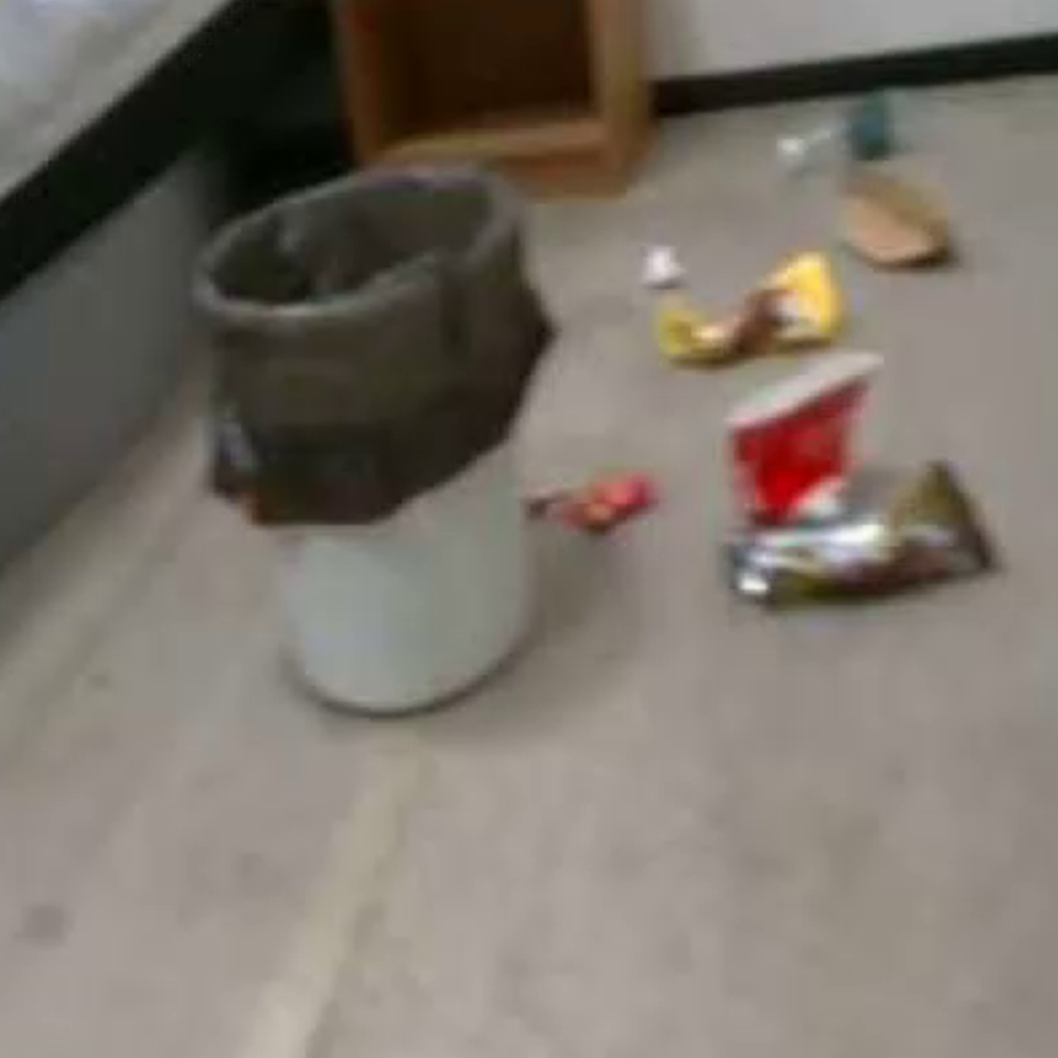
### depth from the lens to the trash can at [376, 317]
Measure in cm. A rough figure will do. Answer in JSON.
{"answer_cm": 88}

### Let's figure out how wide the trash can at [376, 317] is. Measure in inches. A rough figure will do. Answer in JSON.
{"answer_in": 9}

